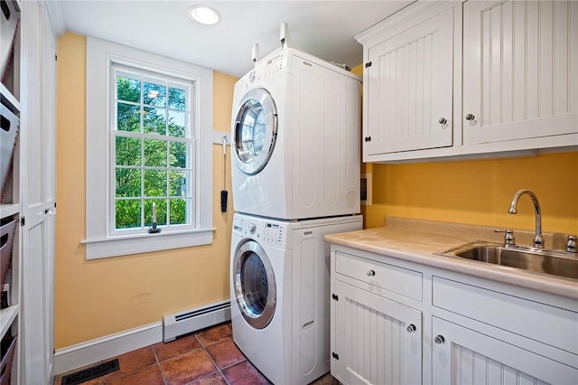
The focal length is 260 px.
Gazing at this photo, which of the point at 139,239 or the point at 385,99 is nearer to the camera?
the point at 385,99

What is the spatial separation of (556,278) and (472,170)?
89 centimetres

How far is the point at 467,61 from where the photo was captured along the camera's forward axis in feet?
4.26

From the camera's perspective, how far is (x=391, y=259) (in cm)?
128

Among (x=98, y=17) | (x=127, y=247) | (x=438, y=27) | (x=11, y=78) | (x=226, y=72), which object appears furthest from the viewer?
(x=226, y=72)

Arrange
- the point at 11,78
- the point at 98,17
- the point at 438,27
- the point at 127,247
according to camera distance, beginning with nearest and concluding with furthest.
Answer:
the point at 11,78
the point at 438,27
the point at 98,17
the point at 127,247

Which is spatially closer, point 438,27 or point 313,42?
point 438,27

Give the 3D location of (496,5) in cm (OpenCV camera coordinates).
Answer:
(95, -86, 121)

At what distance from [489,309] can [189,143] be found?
2303mm

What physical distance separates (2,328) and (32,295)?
450 mm

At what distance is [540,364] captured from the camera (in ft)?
2.83

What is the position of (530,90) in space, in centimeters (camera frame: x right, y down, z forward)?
(103, -43, 113)

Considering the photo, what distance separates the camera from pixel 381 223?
2061 millimetres

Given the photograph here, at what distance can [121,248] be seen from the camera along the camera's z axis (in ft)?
6.52

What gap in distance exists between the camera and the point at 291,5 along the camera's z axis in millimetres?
1529

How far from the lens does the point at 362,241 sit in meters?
1.43

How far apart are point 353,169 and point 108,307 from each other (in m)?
2.06

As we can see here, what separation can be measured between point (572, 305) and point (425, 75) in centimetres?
120

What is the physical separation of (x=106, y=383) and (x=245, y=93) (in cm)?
209

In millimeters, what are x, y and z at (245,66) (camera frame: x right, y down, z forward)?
(-386, -1111, 2324)

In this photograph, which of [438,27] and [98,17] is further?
[98,17]

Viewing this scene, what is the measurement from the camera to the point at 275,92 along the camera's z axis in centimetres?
158

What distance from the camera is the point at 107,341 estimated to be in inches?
75.0
